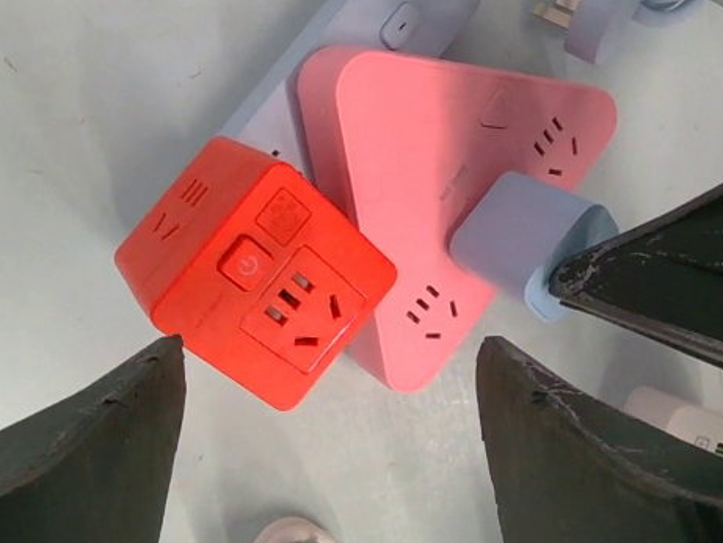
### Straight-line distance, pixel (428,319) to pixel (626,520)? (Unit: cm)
About 18.6 cm.

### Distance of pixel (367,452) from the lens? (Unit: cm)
30.6 cm or so.

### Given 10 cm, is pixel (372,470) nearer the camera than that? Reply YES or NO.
NO

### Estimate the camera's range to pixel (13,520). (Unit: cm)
I'd say 6.9 cm.

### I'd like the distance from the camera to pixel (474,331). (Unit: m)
It's about 0.313 m away.

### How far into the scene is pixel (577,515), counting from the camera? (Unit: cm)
That's 8.6 cm.

